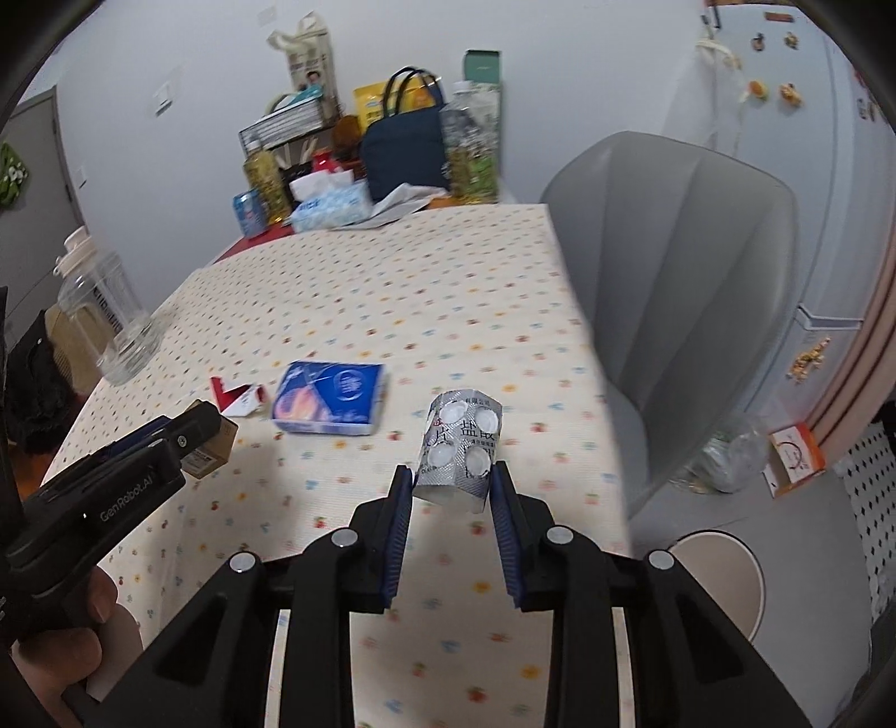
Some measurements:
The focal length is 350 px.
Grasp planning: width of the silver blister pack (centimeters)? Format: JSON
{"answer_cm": 2.8}

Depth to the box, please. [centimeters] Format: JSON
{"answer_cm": 15.2}

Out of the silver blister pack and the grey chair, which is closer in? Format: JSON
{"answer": "silver blister pack"}

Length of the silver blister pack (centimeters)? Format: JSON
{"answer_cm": 4.5}

